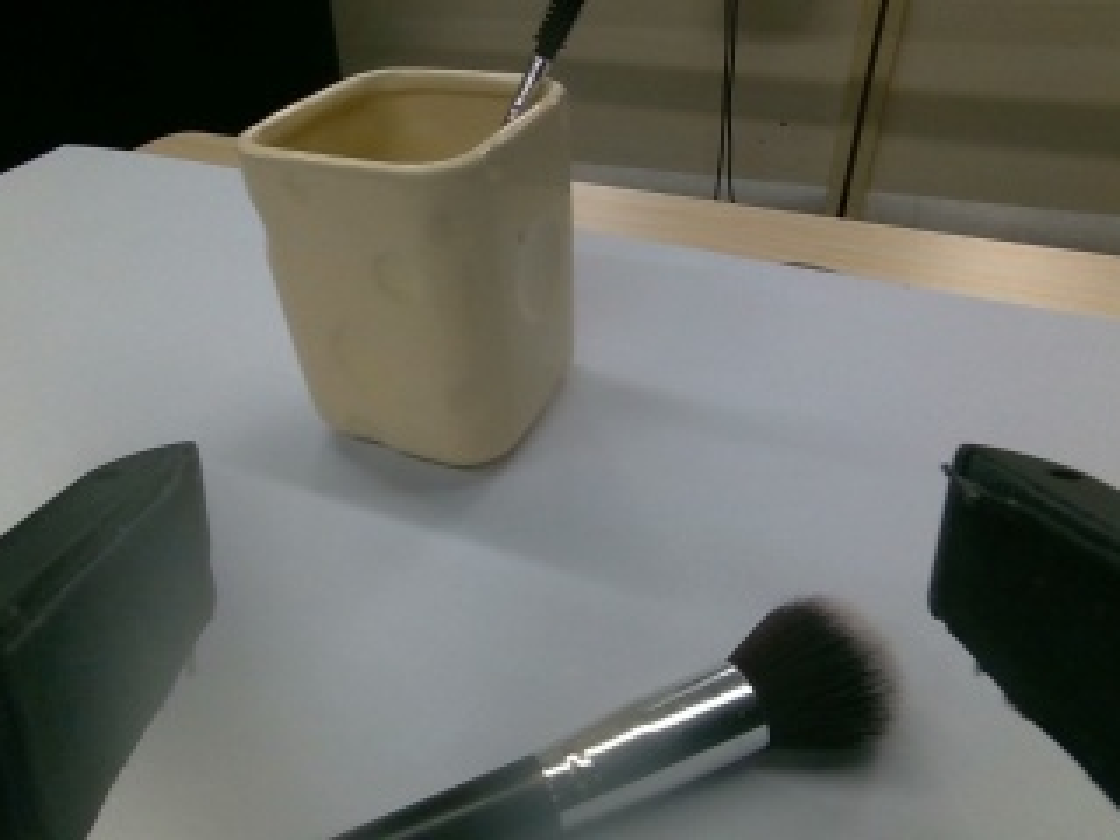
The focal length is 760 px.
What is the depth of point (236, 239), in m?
0.417
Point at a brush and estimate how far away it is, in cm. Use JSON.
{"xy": [799, 691], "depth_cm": 17.0}
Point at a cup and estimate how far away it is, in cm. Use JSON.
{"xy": [407, 190], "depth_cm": 19.2}
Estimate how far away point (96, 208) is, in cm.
47.3
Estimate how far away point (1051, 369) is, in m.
0.275
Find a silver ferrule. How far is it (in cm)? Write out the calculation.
Pixel: (691, 726)
Opposite edges: (551, 788), (757, 700)
Apparent size = sqrt((757 - 551)**2 + (788 - 700)**2) = 224 px
Actual size ~ 5.0 cm
Distance from the camera = focal length * actual size / apparent size = 760 * 5.0 / 224 = 17.0 cm
